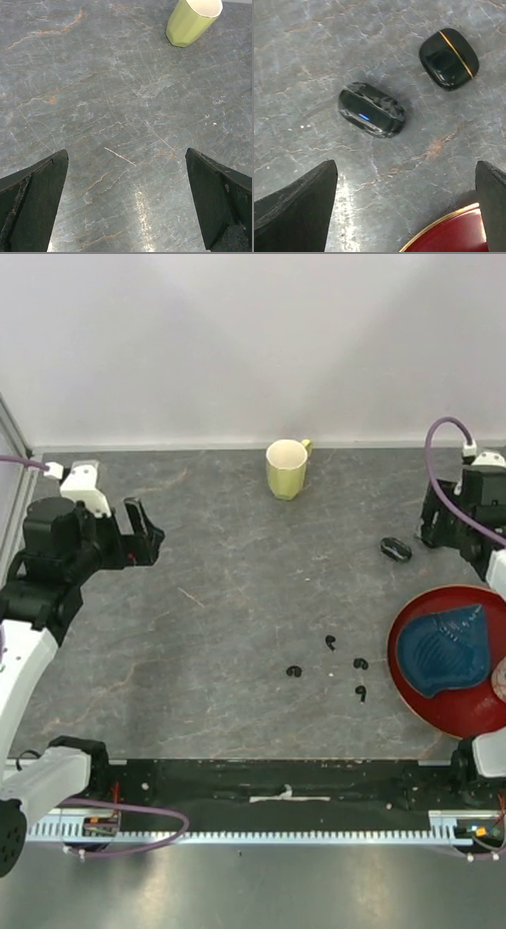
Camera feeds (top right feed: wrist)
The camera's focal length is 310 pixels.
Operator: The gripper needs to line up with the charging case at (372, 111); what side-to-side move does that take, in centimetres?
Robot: Left: 3.1 centimetres
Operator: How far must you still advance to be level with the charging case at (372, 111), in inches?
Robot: 4.2 inches
